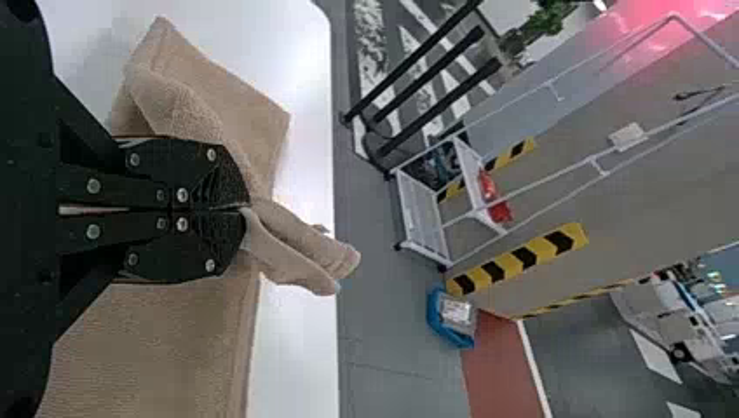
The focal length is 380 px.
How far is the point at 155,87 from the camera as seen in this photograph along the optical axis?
32.1cm

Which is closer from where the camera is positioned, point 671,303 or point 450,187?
point 450,187

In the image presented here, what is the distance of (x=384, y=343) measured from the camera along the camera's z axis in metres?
1.617

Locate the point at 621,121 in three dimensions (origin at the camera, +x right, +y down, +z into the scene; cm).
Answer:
(123.7, -43.4, 188.6)

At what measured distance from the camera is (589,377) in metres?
3.301

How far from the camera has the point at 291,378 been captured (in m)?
0.343

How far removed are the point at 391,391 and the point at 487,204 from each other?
0.940 metres

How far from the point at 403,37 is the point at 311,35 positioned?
12.567 feet

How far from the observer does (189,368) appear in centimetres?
28.1

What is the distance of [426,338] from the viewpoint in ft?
6.065

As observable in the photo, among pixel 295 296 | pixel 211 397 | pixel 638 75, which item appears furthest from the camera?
pixel 638 75

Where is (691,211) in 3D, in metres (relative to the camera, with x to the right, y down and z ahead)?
(1.448, 0.020, 1.717)

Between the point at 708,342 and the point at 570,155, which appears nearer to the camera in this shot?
the point at 570,155

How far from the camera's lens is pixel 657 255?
79.68 inches

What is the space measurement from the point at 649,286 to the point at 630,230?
193.36 inches

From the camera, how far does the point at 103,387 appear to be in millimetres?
240

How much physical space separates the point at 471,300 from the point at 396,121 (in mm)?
1400

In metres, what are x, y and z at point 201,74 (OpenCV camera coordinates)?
(-0.200, -0.153, 0.432)

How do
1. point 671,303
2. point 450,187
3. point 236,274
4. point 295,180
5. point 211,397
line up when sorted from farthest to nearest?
point 671,303, point 450,187, point 295,180, point 236,274, point 211,397

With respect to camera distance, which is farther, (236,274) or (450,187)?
(450,187)

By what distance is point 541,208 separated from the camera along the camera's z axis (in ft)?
6.599

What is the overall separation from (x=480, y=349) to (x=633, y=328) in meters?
4.846

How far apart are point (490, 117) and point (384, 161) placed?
79.3 cm
